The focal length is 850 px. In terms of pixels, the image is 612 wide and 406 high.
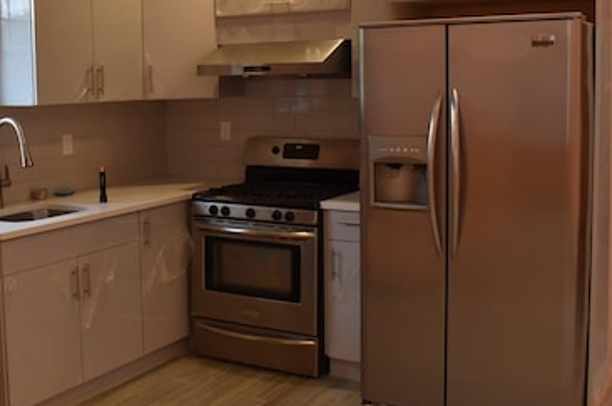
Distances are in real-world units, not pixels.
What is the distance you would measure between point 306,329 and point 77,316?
1125 mm

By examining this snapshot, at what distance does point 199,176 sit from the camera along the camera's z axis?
5.18 meters

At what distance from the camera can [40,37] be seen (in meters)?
3.81

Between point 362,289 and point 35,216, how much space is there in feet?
5.17

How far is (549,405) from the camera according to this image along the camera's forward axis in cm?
351

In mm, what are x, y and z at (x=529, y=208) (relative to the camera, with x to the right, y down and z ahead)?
(874, 16, 3441)

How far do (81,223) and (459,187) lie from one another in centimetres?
165

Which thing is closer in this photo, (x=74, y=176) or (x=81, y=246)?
(x=81, y=246)

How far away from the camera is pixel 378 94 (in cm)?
360

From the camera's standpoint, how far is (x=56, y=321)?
3.66m

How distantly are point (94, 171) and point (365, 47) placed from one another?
1.88 metres

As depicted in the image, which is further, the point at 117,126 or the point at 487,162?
the point at 117,126

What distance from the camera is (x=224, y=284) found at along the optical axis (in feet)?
14.5

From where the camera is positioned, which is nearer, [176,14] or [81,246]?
[81,246]

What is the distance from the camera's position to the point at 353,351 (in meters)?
4.15

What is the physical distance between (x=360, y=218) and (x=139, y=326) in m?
1.24

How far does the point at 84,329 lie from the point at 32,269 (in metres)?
0.45

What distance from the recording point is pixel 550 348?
11.4 ft

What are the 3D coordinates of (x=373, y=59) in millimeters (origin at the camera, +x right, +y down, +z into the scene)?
(284, -608, 3586)

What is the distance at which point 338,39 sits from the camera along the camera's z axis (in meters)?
4.28

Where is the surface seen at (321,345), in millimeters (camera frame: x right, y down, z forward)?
(73, 696, 4230)
